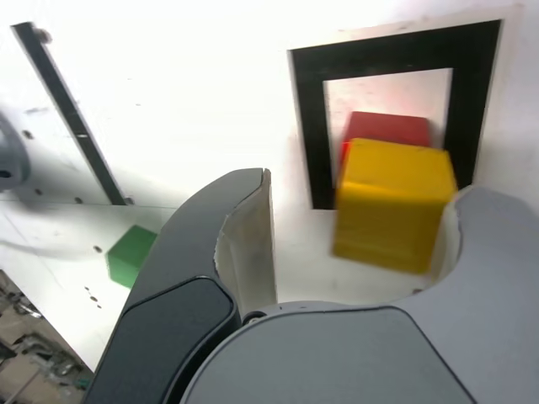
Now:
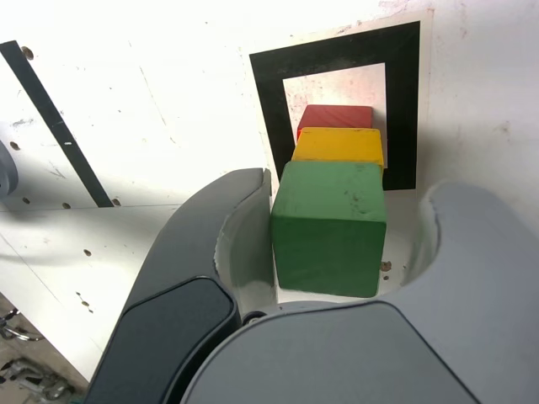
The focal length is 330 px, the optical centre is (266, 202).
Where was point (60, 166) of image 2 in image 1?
[73, 159]
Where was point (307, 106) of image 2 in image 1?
[352, 113]
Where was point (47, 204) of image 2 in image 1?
[59, 197]
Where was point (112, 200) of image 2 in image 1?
[125, 199]
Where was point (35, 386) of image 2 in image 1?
[45, 362]
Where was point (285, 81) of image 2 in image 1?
[325, 83]
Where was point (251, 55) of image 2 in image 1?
[291, 51]
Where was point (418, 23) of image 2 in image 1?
[497, 22]
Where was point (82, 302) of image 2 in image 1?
[91, 297]
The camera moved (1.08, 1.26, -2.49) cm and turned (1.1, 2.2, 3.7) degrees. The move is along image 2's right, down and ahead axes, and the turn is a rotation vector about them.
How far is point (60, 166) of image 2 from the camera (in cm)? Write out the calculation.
Match in image 1: (73, 159)
Lens distortion: small
Without the rotation = (73, 159) rotated by (-1.1, -2.2, -3.7) degrees = (54, 178)
Parallax in y = 178 - 166 = 12 px
Pixels from centre = 178 - 202 = -24 px
Depth = (focal length × move down - pixels from centre × move ahead) / parallax = (330 × 1.26 - (-24) × (-2.49)) / 12 = (415.8 - 59.76) / 12 = 356.04 / 12 = 29.7 cm
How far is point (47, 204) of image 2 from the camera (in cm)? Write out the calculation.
Match in image 1: (59, 197)
Lens distortion: small
Without the rotation = (59, 197) rotated by (-1.1, -2.2, -3.7) degrees = (41, 217)
Parallax in y = 217 - 204 = 13 px
Pixels from centre = 217 - 202 = 15 px
Depth = (focal length × move down - pixels from centre × move ahead) / parallax = (330 × 1.26 - 15 × (-2.49)) / 13 = (415.8 - (-37.35)) / 13 = 453.15 / 13 = 34.9 cm
